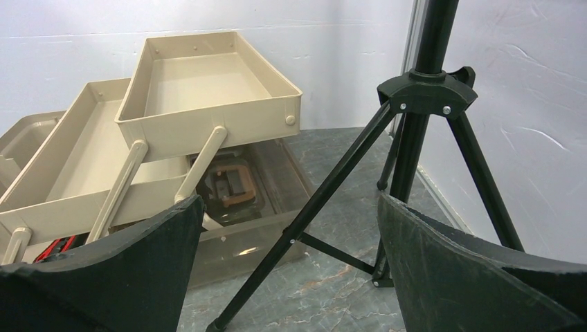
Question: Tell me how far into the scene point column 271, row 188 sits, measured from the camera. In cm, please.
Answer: 54.3 centimetres

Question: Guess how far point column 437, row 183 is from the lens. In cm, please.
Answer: 57.1 centimetres

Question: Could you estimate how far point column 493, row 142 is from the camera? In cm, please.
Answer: 44.0 centimetres

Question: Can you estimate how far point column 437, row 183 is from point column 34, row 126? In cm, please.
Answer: 78.0 centimetres

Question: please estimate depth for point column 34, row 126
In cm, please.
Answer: 56.8 centimetres

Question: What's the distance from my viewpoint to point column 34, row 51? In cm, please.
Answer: 59.5 centimetres

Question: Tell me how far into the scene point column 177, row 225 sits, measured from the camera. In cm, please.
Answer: 11.7 centimetres

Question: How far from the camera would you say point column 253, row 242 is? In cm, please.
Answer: 34.7 centimetres

